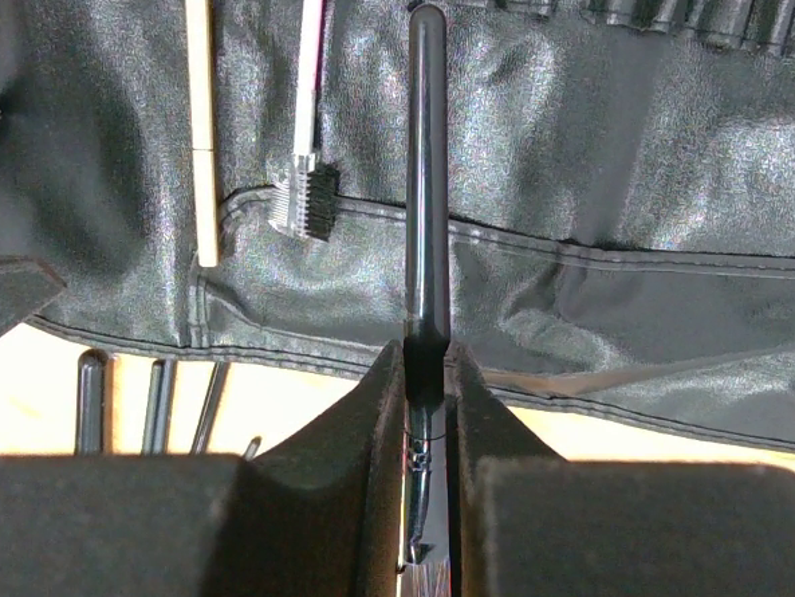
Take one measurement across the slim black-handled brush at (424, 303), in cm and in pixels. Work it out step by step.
Actual span ≈ 1.0 cm
Edge pixels: (407, 303), (449, 303)
Apparent span = 449 − 407 = 42 px
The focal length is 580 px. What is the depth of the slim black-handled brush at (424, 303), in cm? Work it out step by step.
Distance = focal length × actual span / apparent span = 580 × 1.0 / 42 = 13.8 cm
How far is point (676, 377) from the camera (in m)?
0.202
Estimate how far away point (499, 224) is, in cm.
19.3
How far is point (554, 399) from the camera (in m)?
0.221
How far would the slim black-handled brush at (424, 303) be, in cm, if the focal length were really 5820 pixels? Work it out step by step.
Distance = focal length × actual span / apparent span = 5820 × 1.0 / 42 = 138.6 cm
